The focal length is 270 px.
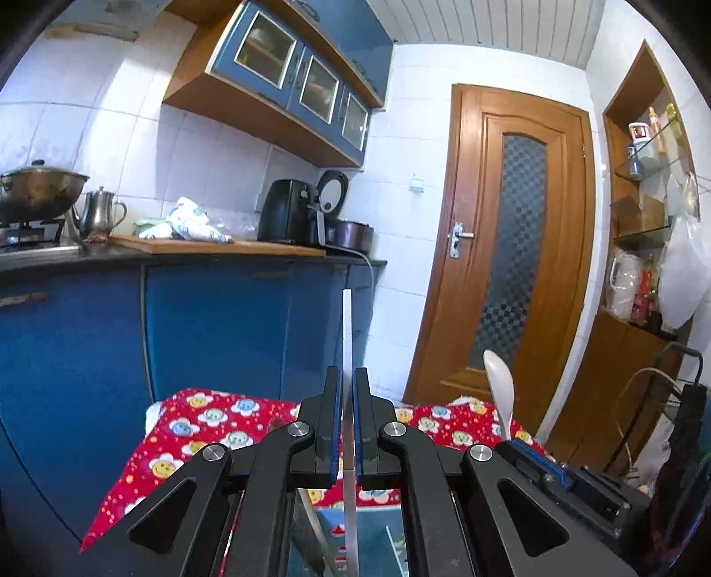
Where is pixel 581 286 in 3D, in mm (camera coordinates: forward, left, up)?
(1033, -1193, 91)

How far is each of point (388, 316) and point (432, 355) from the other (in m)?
0.33

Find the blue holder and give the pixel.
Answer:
[369,541]

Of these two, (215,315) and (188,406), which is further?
(215,315)

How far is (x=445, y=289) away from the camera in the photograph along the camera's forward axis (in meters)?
1.33

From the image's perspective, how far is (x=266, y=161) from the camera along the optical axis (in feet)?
3.90

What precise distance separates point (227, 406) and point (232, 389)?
36.5 centimetres

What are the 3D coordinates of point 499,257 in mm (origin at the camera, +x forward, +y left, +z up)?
(1210, -748, 232)

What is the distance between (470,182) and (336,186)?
71.9 centimetres

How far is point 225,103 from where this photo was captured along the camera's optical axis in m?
0.71

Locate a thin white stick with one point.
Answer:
(346, 337)

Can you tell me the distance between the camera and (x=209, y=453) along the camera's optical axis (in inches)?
2.50

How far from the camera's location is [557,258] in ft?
3.55

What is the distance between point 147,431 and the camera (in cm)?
30.3

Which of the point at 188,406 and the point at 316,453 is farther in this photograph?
the point at 188,406

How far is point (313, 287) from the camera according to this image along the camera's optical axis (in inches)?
37.36

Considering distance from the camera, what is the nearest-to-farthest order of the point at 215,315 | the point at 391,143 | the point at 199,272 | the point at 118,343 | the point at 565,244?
the point at 118,343 → the point at 199,272 → the point at 215,315 → the point at 565,244 → the point at 391,143

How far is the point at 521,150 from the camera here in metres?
1.07

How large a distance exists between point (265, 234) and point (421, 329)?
0.91 meters
